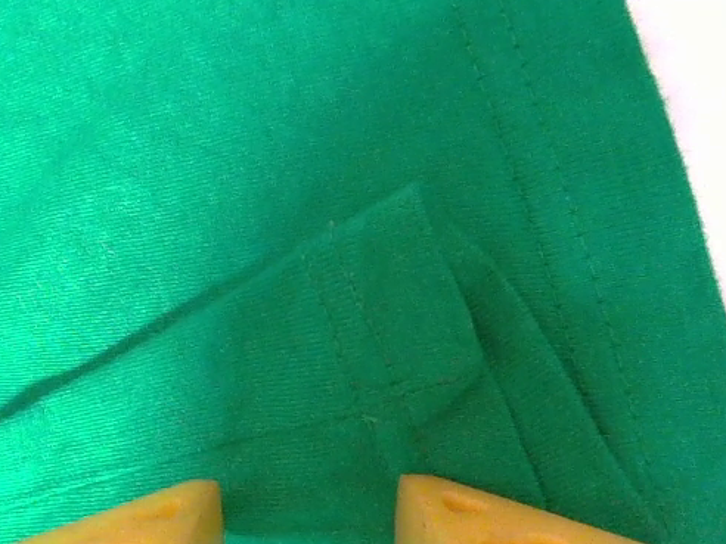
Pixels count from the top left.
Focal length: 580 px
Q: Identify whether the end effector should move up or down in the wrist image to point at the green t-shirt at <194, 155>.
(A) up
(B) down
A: (A) up
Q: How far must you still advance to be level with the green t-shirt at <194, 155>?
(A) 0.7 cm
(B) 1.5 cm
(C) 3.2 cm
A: (C) 3.2 cm
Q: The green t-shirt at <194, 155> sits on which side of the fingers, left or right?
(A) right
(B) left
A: (B) left
